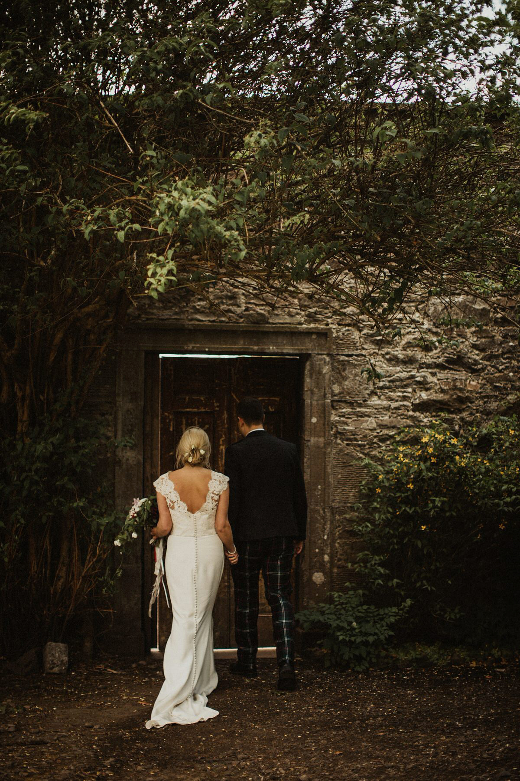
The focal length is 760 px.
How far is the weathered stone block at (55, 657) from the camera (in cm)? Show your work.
Edges: (55, 642), (55, 673)
True size: about 20.8 cm
Size in the image = 673 - 642 = 31 px
Depth = focal length * true size / size in the image = 760 * 20.8 / 31 = 509.9 cm
